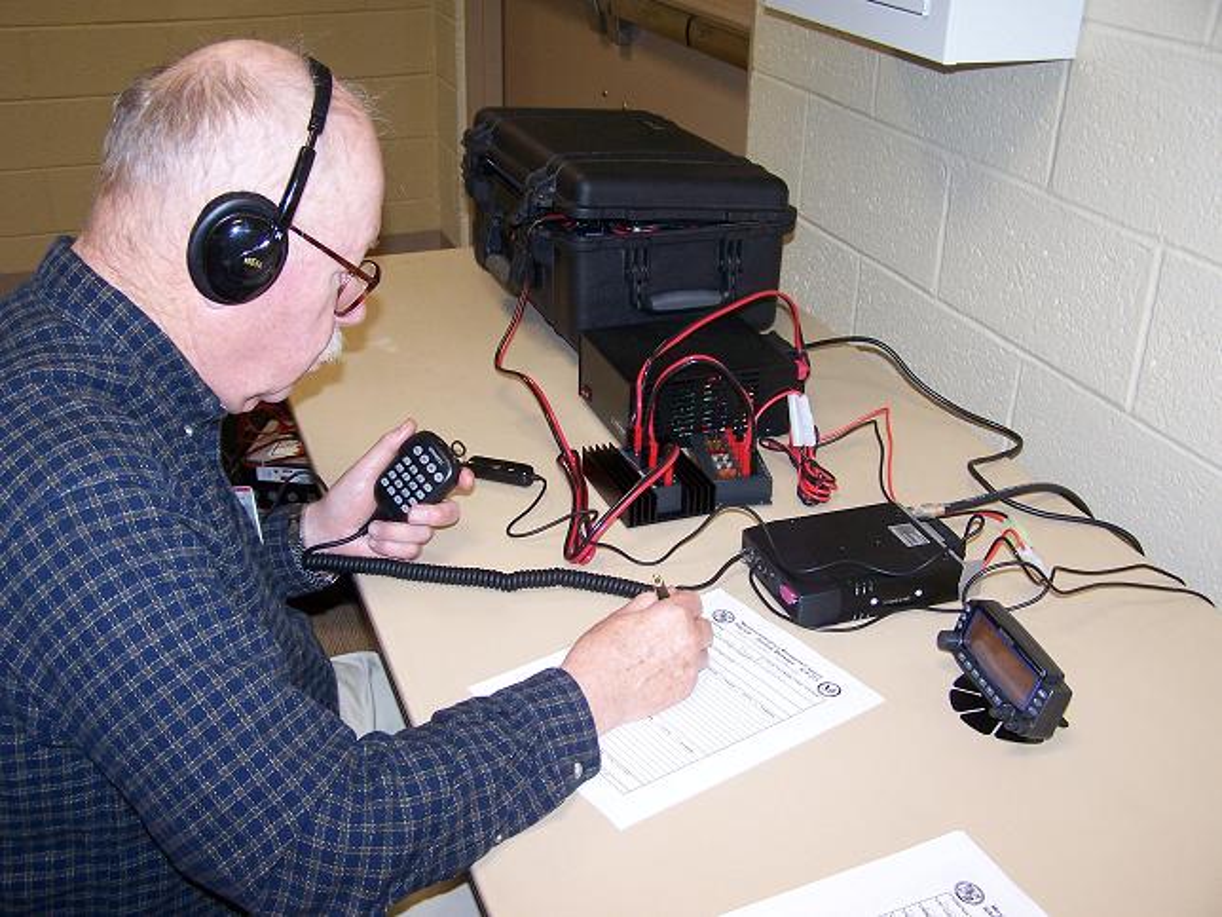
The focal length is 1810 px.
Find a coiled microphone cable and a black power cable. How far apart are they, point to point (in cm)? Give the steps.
Coiled microphone cable: pixel (477, 574), depth ≈ 149.0 cm
Black power cable: pixel (993, 456), depth ≈ 168.7 cm
Offset across the image ≈ 47.5 cm
Depth offset = 168.7 - 149.0 = 19.7 cm
Total distance = √(offset across the image² + depth offset²) = √(47.5² + 19.7²) = 51.4 cm
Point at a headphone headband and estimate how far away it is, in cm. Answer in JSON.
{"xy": [255, 221], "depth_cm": 123.9}
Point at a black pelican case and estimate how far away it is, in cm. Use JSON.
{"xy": [619, 215], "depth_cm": 176.2}
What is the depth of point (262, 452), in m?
2.148
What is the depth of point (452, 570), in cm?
149.3
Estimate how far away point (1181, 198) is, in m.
1.503
